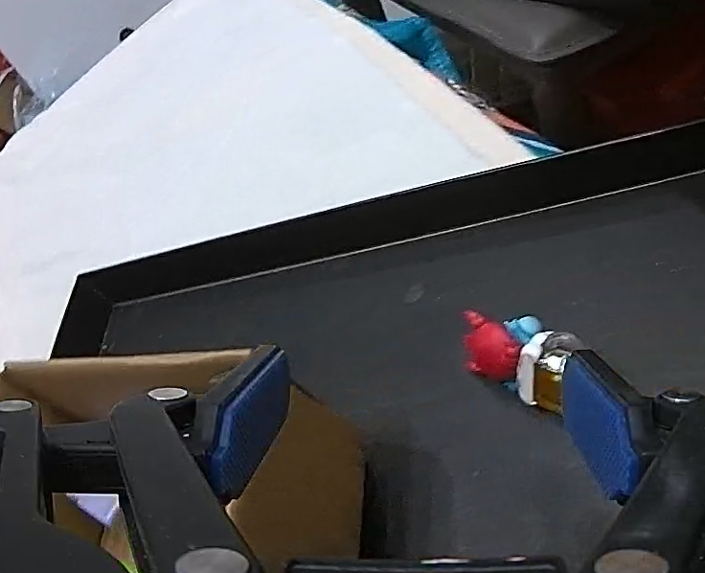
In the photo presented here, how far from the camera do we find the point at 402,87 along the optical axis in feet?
1.447

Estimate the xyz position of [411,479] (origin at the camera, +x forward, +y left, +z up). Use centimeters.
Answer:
(30.0, -2.4, -8.4)

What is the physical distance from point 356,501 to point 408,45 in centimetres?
36.9

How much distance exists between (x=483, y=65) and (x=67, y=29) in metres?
1.315

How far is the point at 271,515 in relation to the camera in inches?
9.07

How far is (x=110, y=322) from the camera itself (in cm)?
44.5

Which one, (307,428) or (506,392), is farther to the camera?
(506,392)

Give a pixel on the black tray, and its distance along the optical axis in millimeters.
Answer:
[672, 266], 289 millimeters

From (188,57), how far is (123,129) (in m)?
0.088

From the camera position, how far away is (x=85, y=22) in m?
1.492

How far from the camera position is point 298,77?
504mm

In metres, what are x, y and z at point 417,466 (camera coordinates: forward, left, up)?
(0.302, -0.027, -0.078)

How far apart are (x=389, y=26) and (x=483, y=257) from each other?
0.874ft

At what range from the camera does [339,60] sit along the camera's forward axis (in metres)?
0.490

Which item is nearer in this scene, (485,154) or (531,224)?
(531,224)

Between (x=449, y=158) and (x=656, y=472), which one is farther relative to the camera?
(x=449, y=158)

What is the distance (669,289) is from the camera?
0.285 meters

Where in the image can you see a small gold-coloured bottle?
(548,373)

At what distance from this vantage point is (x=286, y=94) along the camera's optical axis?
1.634 feet
